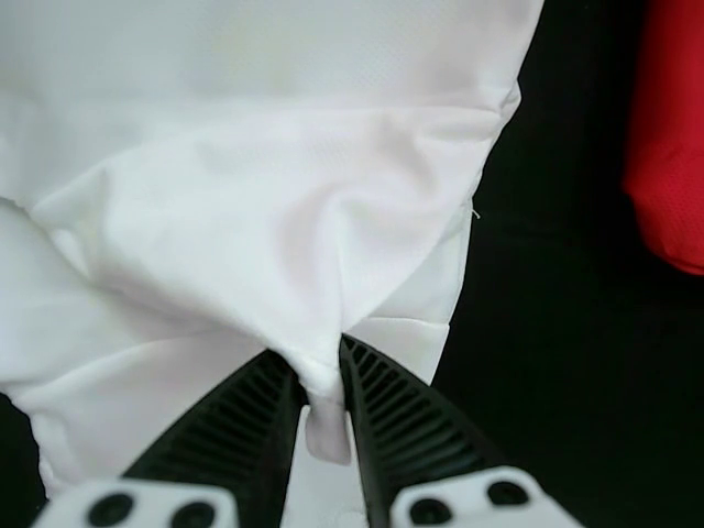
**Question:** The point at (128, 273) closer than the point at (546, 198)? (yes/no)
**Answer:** yes

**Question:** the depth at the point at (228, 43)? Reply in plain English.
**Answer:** The camera is separated from the point at (228, 43) by 14.5 cm.

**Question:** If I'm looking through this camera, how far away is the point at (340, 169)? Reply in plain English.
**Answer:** From the lens, the point at (340, 169) is about 15.0 cm away.

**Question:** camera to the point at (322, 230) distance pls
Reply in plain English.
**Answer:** The z-distance from the camera to the point at (322, 230) is 14.3 cm.

